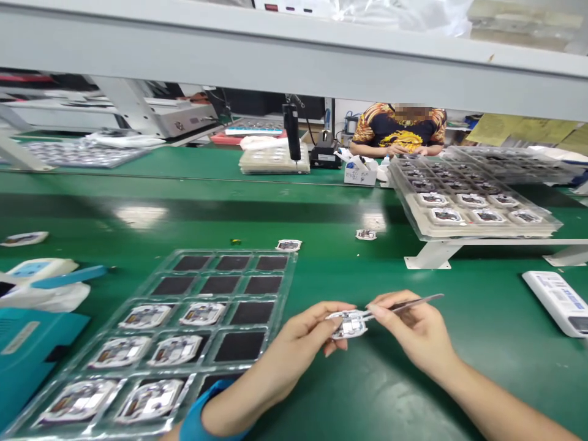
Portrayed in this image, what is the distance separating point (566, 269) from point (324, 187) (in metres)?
0.774

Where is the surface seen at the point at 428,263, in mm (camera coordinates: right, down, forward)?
(263, 117, 328)

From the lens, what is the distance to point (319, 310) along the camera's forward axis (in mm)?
258

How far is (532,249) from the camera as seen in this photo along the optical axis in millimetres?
316

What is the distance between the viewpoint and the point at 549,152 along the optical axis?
0.476m

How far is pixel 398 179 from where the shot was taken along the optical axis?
36.1cm

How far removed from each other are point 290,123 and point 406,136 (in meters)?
0.718

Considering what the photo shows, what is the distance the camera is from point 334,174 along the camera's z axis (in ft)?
2.439

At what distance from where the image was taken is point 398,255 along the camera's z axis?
390 mm

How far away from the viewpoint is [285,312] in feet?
1.128

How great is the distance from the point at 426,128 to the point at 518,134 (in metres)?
0.593

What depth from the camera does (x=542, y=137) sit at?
37.2 centimetres

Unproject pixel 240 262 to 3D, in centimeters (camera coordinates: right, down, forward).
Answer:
(-9.8, 11.1, 45.4)

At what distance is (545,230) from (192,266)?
717mm

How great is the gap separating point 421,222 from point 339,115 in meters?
2.699

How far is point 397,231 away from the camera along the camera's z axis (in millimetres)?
457

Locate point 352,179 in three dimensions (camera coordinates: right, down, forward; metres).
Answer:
(0.202, -0.192, 0.661)
